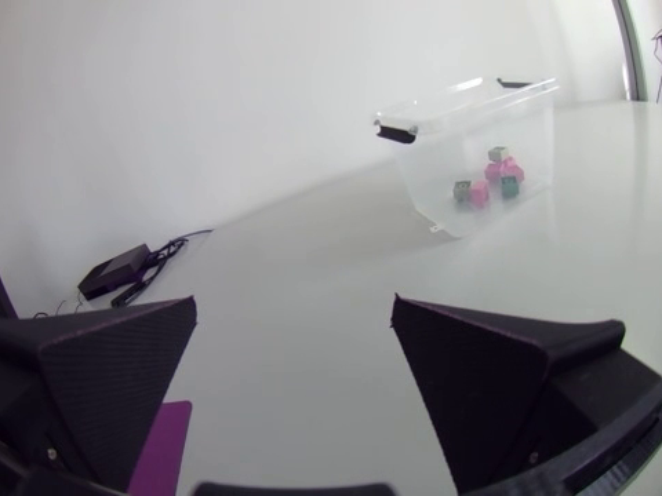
Prompt: How far away from the viewer does pixel (117, 263) sit? [centimetres] A rough figure will do. Return JSON.
Response: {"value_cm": 71}

Prompt: How far do you reckon pixel (272, 33) is from pixel (117, 263)? [centimetres] A rough figure will do. Return JSON.
Response: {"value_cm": 72}

Prompt: please estimate depth for pixel (498, 25)
[centimetres] A rough figure will do. Return JSON.
Response: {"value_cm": 64}

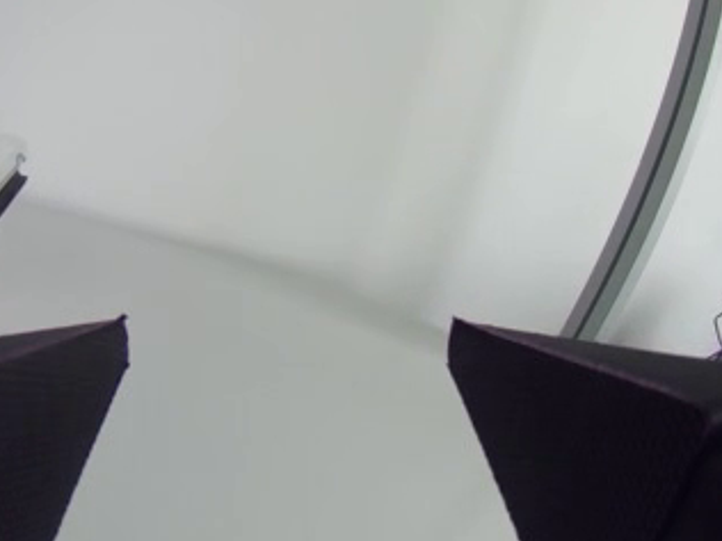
Prompt: How far away from the viewer does pixel (442, 389) sit? [centimetres] A rough figure will do. Return JSON.
Response: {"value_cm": 65}

Prompt: How far do you reckon pixel (581, 229) is from pixel (442, 389)? [centimetres] A rough figure will do. Return JSON.
Response: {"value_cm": 47}

Prompt: please estimate depth for pixel (206, 119)
[centimetres] A rough figure will do. Return JSON.
Response: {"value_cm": 70}

